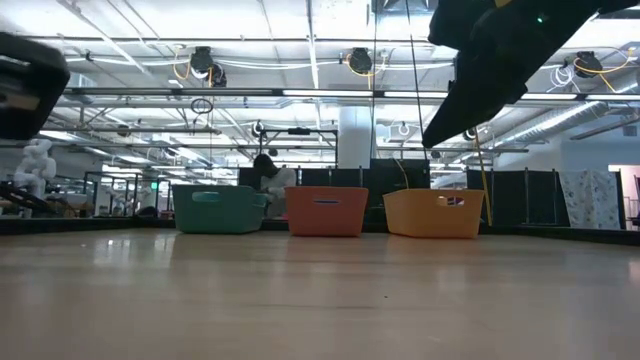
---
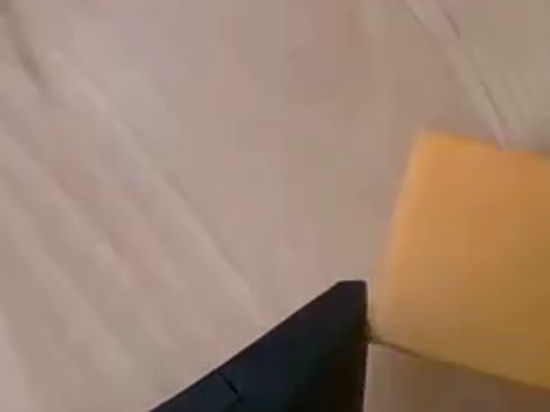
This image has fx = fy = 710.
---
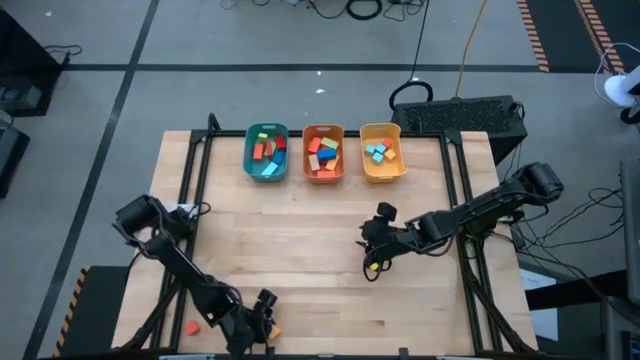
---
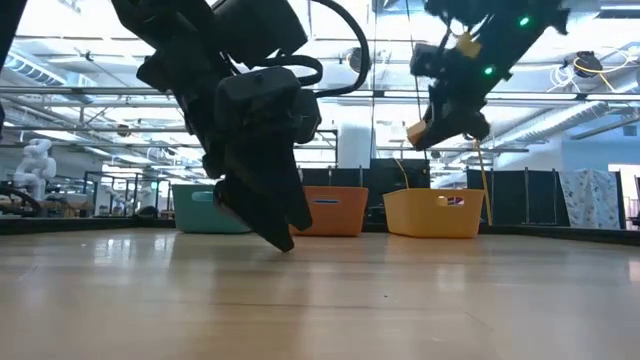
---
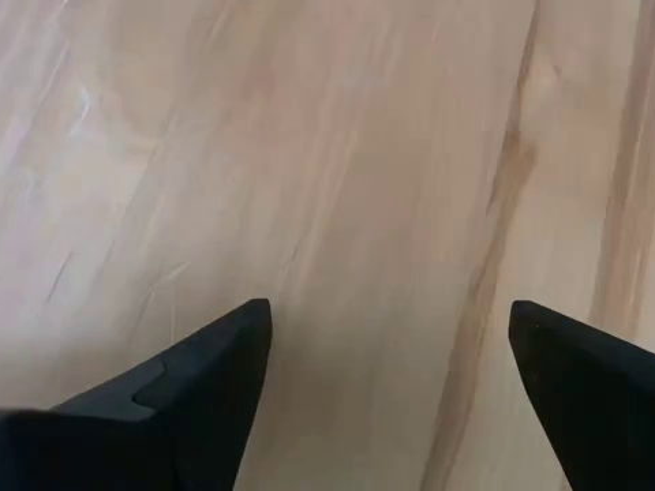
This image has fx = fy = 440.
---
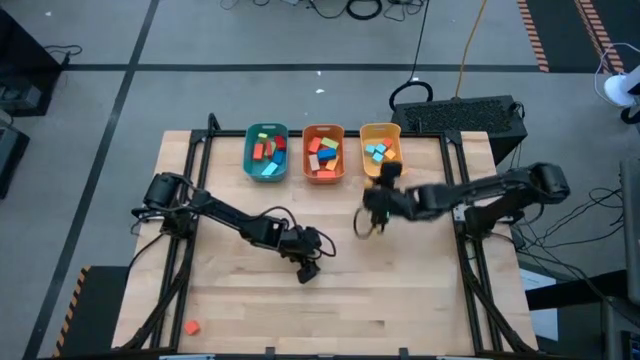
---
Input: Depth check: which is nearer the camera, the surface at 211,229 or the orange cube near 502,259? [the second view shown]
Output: That would be the orange cube near 502,259.
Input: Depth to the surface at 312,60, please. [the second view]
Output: It's 5.4 inches away.
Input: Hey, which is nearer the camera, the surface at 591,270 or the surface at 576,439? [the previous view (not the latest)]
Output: The surface at 576,439 is closest.
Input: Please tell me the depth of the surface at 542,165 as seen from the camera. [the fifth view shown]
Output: Close to 5.6 inches.
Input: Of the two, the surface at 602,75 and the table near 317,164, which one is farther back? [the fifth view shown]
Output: The surface at 602,75, by depth.
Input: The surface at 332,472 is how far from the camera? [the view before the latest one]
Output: The surface at 332,472 sits about 4.3 inches away.
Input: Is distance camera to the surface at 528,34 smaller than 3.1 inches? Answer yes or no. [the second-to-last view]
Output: no
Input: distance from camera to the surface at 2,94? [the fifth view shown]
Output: Depth: 3.9 inches.
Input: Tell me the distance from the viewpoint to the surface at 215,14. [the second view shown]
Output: The surface at 215,14 sits about 5.7 inches away.
